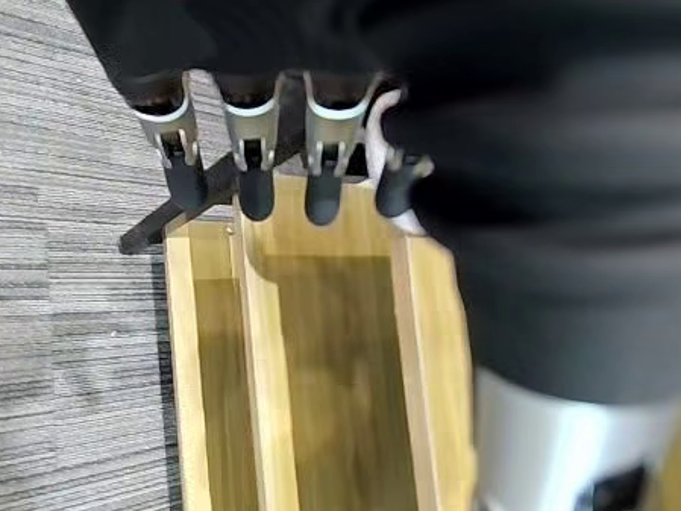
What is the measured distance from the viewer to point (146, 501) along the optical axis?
1.959ft

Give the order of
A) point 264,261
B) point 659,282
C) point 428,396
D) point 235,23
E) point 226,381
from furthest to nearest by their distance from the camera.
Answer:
1. point 226,381
2. point 264,261
3. point 428,396
4. point 235,23
5. point 659,282

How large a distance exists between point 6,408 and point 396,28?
2.104ft

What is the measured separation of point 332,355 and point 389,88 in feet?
1.010

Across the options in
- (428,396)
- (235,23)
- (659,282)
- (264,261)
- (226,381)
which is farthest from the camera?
(226,381)

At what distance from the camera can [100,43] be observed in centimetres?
7.9

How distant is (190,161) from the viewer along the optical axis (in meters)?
0.165

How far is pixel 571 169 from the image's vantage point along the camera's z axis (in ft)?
0.147

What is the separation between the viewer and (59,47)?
635 millimetres

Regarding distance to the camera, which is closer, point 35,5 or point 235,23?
point 235,23

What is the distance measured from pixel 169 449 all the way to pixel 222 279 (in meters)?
0.252

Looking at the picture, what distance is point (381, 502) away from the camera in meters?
0.462

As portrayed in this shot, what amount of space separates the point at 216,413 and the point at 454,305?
372 millimetres

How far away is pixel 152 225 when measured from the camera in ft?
1.808

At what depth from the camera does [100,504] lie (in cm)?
56.3

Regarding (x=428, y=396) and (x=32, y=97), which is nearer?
(x=428, y=396)

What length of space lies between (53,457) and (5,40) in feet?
1.694

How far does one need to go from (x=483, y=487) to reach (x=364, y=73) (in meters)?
0.063

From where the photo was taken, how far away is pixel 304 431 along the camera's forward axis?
1.395 feet

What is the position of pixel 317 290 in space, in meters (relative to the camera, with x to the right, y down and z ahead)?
(-0.022, 0.035, 0.460)

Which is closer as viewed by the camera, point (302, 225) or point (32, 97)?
point (302, 225)

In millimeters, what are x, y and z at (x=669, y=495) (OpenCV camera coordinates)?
(237, 173, 335)

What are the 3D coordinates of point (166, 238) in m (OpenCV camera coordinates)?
(-0.214, -0.020, 0.580)
